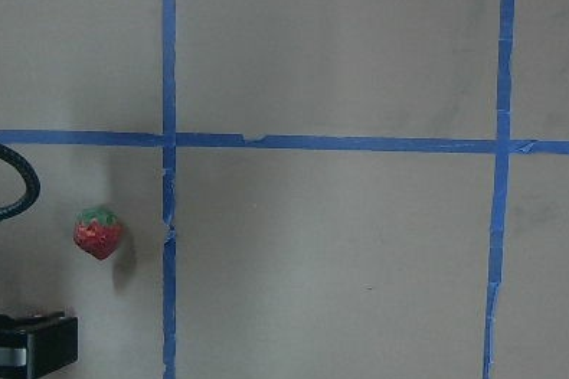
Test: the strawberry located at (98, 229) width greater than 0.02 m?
Yep
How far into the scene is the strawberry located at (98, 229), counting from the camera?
469 mm
